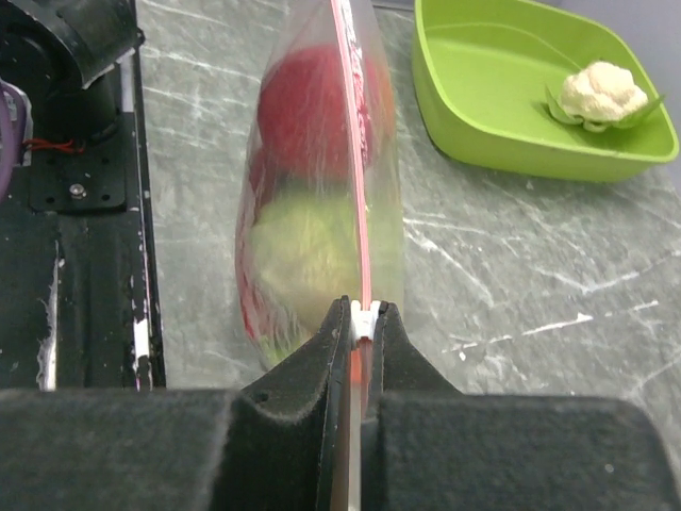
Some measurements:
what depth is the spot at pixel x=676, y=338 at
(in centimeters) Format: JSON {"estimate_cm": 50.2}
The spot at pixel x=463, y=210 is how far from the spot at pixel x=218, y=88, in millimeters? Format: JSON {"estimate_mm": 303}
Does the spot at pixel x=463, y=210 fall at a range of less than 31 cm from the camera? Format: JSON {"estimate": false}
